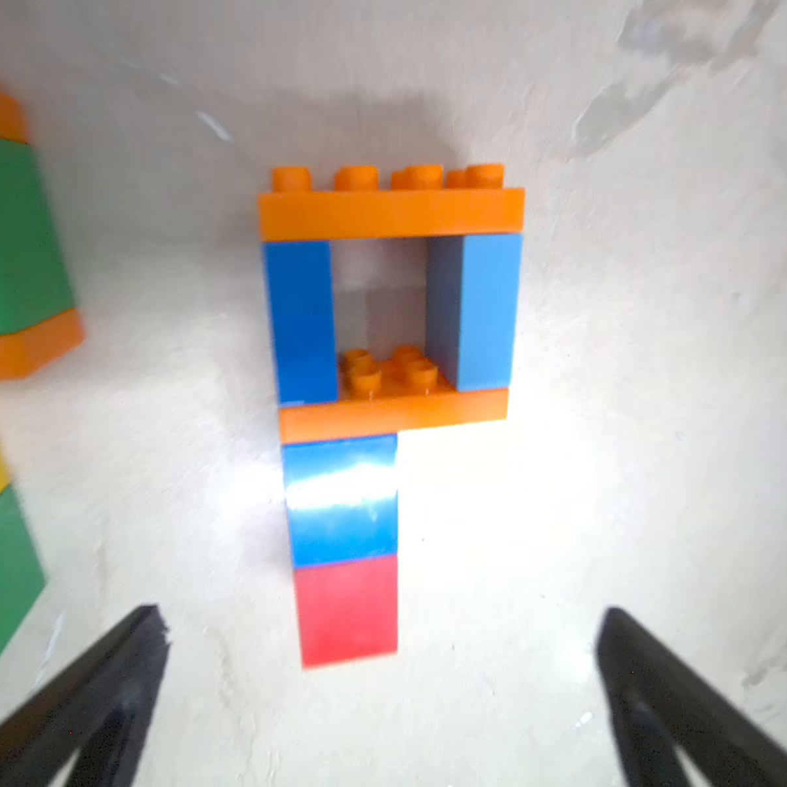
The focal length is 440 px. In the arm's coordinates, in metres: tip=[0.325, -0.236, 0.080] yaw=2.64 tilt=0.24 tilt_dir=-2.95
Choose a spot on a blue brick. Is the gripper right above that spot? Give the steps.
Blue brick: pixel (339, 473)
Going straight down, the gripper lands at: (360, 530)
Gap right in the image ≈ -0.006 m
Gap up in the image ≈ 0.019 m
Image right, in the arm's axes = (cos(yaw), sin(yaw)) = (cos(2.64), sin(2.64)) = (-0.877, 0.481)
Image up, in the arm's axes = (-sin(yaw), cos(yaw)) = (-0.481, -0.877)
Move = gap right * image right + gap up * image up = -0.006 * (-0.877, 0.481) + 0.019 * (-0.481, -0.877) = (-0.004, -0.020) m
Target = tip + move = (0.325, -0.236) + (-0.004, -0.020) = (0.321, -0.256) m
Length of the move = sqrt((-0.004)^2 + (-0.020)^2) = 0.02040 m
Lined up (within 0.02 m)? 0.02040 >= 0.02, so no
